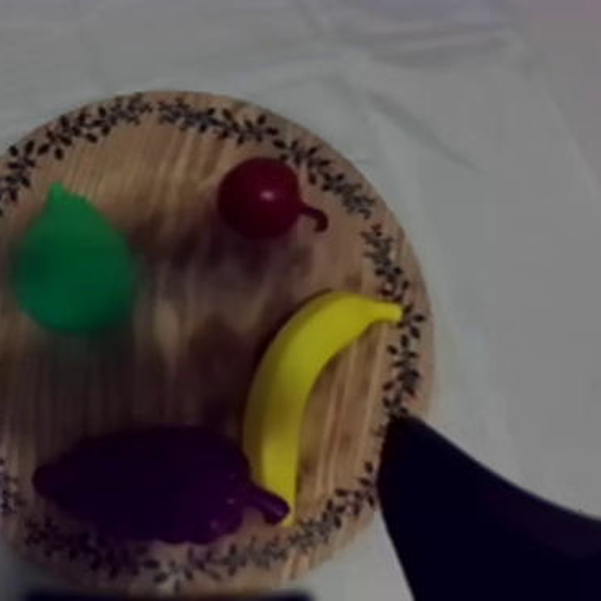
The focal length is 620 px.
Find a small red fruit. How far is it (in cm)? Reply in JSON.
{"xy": [261, 194], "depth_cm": 33.4}
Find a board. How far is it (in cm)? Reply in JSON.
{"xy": [186, 328], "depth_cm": 35.2}
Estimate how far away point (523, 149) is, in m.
0.417
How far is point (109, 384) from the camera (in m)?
0.338
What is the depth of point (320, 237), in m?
0.373
